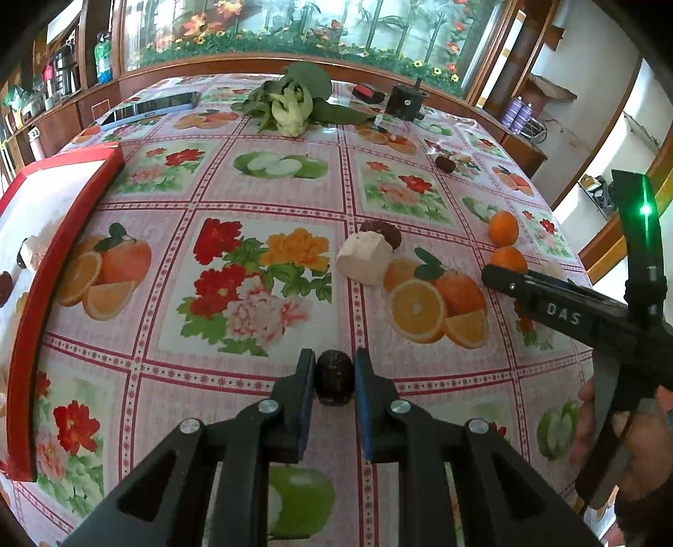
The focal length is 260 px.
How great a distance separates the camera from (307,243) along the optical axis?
16.8 centimetres

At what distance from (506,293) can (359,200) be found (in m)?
0.137

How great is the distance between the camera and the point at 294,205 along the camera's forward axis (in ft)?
0.609

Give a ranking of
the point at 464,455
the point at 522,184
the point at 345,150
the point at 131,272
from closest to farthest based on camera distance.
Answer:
the point at 464,455 → the point at 131,272 → the point at 345,150 → the point at 522,184

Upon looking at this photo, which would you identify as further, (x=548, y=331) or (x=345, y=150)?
(x=345, y=150)

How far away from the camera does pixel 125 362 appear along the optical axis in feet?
0.333

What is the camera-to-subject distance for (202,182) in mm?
182

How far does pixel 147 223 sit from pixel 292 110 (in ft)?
0.604

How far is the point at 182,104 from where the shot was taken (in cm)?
26.0

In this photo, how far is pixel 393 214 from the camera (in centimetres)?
20.4

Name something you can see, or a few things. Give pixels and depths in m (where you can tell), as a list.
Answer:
- red tray (25, 337)
- flowered tablecloth (269, 194): 0.187 m
- small dark date-like fruit (333, 383): 0.109 m

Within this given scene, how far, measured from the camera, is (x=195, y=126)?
0.237 meters

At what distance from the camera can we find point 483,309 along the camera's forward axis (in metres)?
0.173

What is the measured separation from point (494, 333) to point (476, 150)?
37.8 centimetres

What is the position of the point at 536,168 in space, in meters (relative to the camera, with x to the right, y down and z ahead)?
(1.228, -0.736, 1.072)

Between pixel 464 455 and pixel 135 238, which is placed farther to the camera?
pixel 135 238

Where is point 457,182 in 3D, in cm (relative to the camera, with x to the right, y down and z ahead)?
(15.7, -13.5, 27.8)

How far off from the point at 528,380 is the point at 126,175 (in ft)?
1.303
